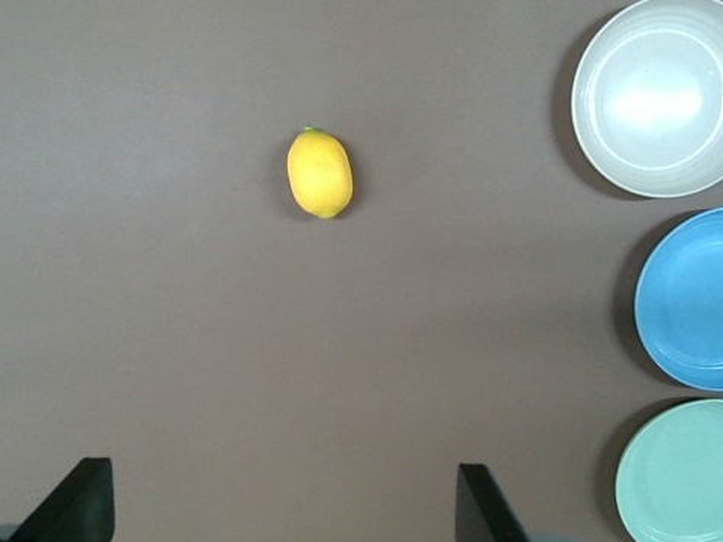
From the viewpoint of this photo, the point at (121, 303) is 24.7 inches away.
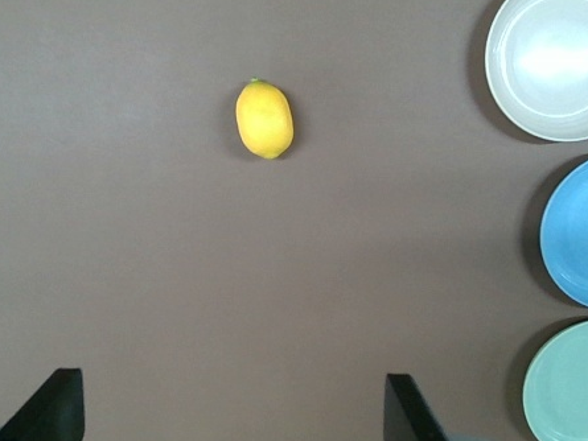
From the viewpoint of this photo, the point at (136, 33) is 23.3 inches away.
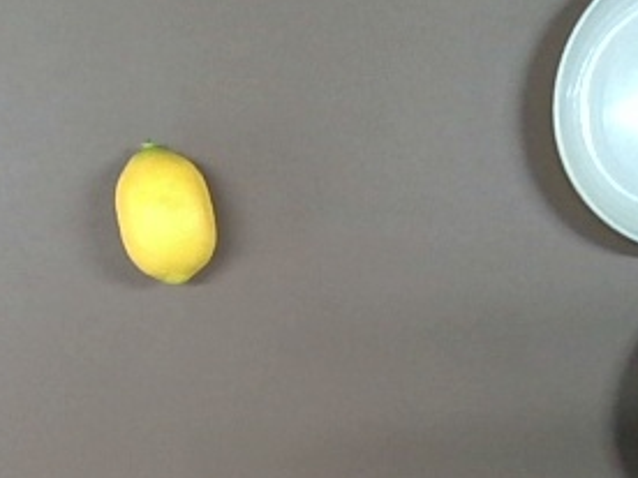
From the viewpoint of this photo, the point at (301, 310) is 24.8 inches away.
